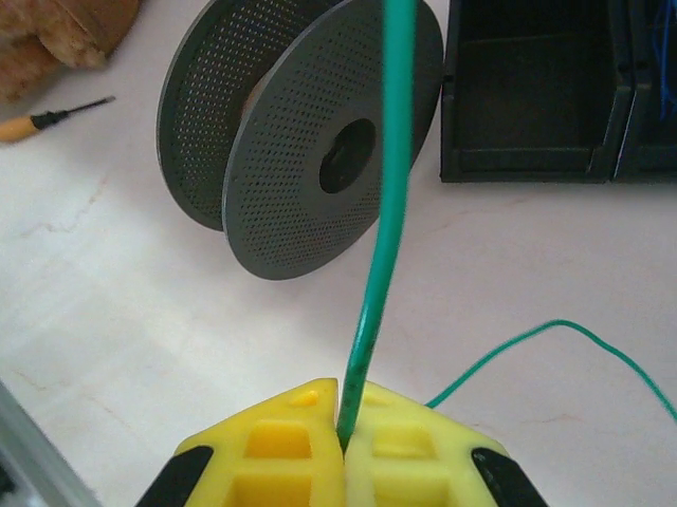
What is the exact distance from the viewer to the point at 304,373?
336mm

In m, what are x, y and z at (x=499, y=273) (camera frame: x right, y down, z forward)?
(0.128, 0.015, 0.325)

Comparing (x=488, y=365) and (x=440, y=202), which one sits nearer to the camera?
(x=488, y=365)

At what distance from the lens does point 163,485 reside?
0.182ft

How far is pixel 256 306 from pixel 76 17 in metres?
0.41

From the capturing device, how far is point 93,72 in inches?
21.19

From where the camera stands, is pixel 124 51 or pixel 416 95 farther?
pixel 124 51

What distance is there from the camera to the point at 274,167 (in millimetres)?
222

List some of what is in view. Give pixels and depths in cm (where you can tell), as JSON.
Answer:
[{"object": "small screwdriver", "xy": [53, 118], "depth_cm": 51.5}, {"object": "perforated grey spool", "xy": [302, 148], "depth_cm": 23.1}, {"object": "thin green cable", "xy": [383, 202]}]

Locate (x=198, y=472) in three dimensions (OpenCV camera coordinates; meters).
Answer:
(-0.020, 0.031, 0.058)

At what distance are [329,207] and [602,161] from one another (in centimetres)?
19.7

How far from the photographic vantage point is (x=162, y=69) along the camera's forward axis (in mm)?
507

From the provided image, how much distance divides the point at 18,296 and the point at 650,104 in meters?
0.59

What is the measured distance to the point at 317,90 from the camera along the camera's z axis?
0.21 m

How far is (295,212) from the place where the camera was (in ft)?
0.86

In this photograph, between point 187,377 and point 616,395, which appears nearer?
point 616,395

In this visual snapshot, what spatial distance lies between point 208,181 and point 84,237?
0.25m

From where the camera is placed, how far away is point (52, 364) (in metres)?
0.40
